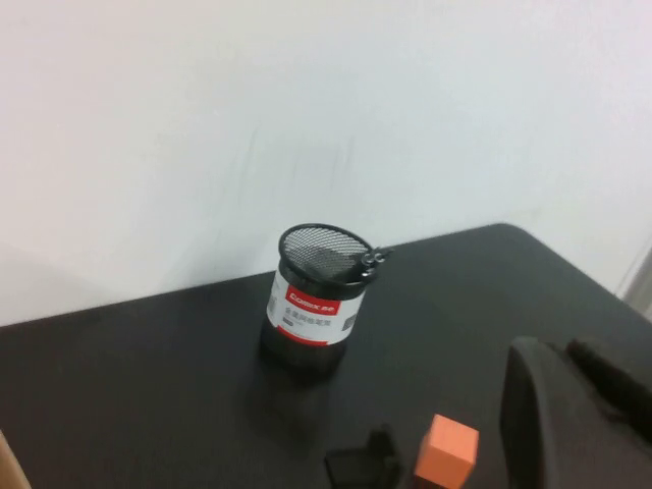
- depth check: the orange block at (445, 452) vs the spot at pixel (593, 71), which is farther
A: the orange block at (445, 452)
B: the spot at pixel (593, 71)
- B
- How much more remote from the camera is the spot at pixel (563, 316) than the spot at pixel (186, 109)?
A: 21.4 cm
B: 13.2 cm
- A
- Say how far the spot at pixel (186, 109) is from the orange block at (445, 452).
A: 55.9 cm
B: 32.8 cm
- B
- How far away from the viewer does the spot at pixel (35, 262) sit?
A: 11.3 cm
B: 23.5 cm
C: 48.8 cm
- C
